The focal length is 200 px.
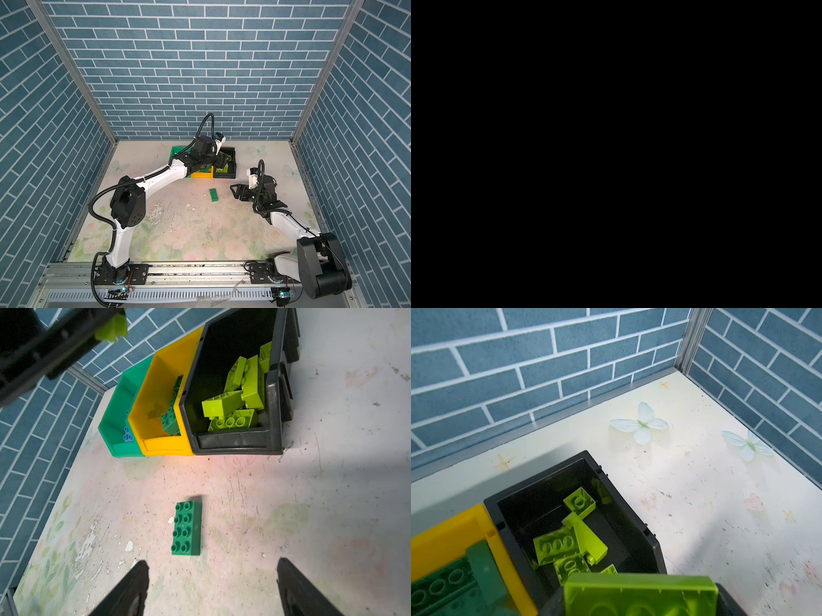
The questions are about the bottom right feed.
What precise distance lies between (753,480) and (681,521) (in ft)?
0.609

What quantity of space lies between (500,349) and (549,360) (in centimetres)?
7.1

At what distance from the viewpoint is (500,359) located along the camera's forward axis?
0.310 m

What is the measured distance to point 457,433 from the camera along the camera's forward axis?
34.3 centimetres

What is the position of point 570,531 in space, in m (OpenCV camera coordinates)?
(-0.055, 0.080, 0.248)

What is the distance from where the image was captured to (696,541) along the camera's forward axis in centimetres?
29.1

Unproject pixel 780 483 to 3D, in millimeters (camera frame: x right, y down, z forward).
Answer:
(330, 39, 367)

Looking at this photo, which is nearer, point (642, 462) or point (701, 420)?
point (642, 462)

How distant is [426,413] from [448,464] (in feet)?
0.251

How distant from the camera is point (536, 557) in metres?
0.264

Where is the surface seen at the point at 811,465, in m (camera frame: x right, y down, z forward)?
(0.449, 0.008, 0.413)

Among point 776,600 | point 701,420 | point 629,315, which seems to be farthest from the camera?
point 701,420

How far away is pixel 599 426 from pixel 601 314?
17.0cm

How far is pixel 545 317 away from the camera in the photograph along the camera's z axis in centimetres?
30.8

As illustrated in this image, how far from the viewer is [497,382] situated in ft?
1.076

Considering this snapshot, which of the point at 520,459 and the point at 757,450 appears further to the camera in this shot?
the point at 757,450

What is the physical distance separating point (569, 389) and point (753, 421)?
44.5 centimetres

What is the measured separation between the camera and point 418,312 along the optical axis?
23.8cm

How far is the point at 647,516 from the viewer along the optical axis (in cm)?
30.7

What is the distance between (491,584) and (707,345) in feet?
1.995

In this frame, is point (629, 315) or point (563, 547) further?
point (629, 315)

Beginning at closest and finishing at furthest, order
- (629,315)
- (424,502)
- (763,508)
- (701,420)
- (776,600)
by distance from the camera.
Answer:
(776,600)
(424,502)
(763,508)
(629,315)
(701,420)

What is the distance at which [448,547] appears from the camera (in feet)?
0.714
